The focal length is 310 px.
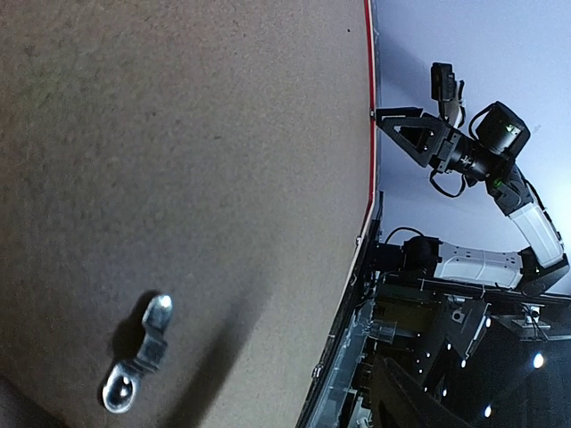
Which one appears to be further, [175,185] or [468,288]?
[468,288]

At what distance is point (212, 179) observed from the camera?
82 millimetres

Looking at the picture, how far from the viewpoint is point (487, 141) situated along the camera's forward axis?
35.8cm

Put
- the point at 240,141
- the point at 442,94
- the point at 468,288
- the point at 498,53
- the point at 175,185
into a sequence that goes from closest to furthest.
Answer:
the point at 175,185 < the point at 240,141 < the point at 442,94 < the point at 498,53 < the point at 468,288

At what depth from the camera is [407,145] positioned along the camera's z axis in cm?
37.2

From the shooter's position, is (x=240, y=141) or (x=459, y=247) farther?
(x=459, y=247)

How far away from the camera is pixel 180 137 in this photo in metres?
0.068

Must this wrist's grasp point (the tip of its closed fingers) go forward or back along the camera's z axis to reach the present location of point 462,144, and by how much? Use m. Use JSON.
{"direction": "forward", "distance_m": 0.275}

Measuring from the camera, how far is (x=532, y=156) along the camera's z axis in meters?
0.557

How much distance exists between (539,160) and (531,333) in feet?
1.603

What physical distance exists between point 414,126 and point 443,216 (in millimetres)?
473

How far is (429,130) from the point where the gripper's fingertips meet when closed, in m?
0.361

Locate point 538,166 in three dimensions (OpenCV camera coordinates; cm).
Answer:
(64.5, -12.1, 56.0)

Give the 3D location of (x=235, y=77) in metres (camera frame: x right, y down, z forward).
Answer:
(-0.013, -0.041, 0.085)

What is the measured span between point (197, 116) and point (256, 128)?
1.30 inches

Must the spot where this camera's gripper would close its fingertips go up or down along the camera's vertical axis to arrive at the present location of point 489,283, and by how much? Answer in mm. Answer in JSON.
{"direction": "down", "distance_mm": 87}

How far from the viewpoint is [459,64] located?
21.49 inches

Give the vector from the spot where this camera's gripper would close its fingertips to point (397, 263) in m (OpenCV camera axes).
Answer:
(0.251, 0.048, 0.518)

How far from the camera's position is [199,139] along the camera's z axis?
0.244 ft

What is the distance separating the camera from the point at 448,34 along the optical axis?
0.522m

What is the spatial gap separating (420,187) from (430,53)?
0.334 metres

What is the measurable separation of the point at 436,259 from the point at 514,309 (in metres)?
0.514

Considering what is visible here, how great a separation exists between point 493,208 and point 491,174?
1.188 feet

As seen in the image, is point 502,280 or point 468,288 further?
point 468,288

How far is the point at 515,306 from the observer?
73.3cm

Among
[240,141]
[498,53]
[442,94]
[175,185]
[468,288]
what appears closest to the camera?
[175,185]

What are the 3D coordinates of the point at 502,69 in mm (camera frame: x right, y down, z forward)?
(504, -325, 503)
